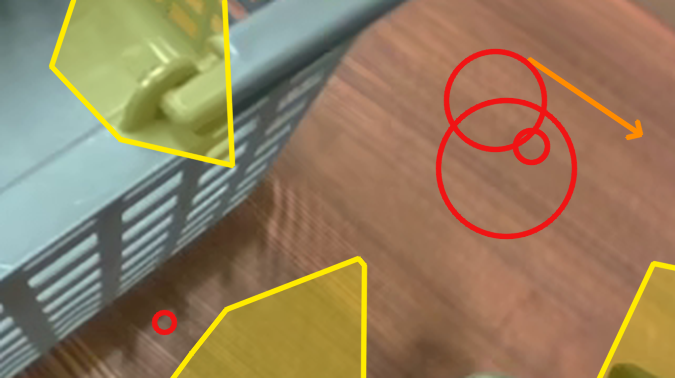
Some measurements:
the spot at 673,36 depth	60 cm.
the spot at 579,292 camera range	47 cm.
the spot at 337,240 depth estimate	45 cm.
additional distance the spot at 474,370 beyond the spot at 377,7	27 cm.
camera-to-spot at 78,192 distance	14 cm.
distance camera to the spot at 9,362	28 cm.
